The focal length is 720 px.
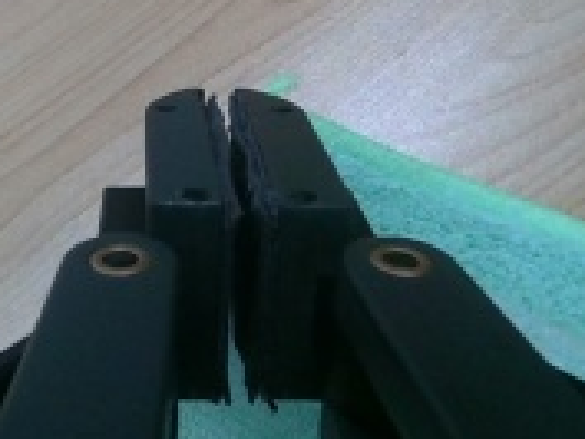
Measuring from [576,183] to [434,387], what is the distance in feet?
0.41

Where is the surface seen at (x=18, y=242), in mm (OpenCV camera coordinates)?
(-64, 6, 159)

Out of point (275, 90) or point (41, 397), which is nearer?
point (41, 397)

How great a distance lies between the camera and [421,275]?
8.0 centimetres

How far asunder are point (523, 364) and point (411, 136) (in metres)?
0.11

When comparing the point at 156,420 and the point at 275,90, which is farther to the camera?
the point at 275,90

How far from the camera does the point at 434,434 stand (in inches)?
2.47

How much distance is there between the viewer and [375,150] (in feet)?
0.57

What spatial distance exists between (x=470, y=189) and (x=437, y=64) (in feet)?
0.11

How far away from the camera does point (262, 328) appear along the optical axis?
8.8 centimetres

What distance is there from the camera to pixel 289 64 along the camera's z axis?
181 millimetres

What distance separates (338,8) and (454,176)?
53 millimetres

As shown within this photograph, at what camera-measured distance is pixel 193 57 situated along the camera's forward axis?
179 millimetres

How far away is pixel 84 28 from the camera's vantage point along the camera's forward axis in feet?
0.59

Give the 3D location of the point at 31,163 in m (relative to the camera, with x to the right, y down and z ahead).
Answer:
(-0.063, -0.013, 0.166)

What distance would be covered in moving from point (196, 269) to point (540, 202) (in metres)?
0.11

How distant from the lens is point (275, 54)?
18.1 cm

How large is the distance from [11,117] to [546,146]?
12.9cm

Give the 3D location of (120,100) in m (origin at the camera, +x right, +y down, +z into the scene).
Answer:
(-0.043, -0.030, 0.173)

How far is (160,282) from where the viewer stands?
7.4cm
